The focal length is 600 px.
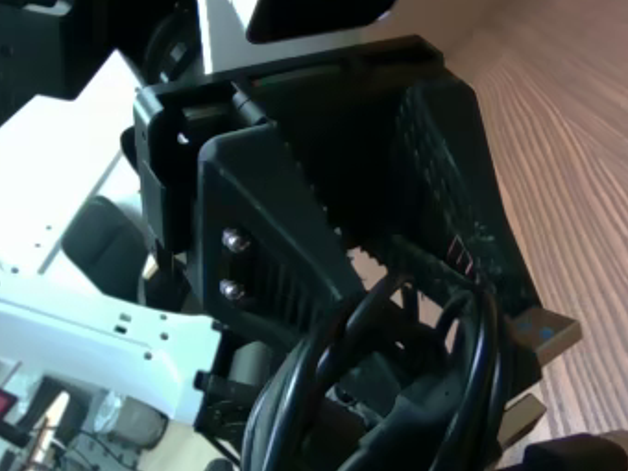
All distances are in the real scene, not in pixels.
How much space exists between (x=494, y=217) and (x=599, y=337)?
27.1 centimetres

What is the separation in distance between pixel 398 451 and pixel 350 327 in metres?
0.026

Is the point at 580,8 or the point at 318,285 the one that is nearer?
the point at 318,285

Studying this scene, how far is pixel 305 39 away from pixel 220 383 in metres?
0.258

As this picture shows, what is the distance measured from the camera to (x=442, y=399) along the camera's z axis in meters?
0.118

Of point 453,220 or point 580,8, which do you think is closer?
point 453,220

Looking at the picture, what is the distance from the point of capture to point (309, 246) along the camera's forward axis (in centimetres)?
13.9

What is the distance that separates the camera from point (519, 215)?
1.701 feet

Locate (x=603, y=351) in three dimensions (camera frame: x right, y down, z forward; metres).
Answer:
(0.175, 0.072, 0.377)

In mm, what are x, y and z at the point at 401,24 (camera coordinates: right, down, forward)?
(112, -274, 813)

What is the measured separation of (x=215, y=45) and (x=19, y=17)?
9.9 centimetres

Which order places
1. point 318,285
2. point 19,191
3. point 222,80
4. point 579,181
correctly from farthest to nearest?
point 19,191
point 579,181
point 222,80
point 318,285

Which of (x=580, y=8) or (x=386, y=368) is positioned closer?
(x=386, y=368)

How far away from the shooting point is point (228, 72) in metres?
0.165

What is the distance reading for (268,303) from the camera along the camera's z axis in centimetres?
16.0

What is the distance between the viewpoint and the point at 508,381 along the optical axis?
116mm

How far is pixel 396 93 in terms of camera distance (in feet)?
0.571

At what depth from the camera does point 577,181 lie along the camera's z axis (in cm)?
48.7

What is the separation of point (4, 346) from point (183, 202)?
282mm

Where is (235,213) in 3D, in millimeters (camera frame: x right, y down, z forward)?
(-19, -5, 146)

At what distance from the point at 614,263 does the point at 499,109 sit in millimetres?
277

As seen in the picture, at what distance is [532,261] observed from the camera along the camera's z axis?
47.4 centimetres

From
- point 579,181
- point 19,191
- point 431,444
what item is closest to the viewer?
point 431,444
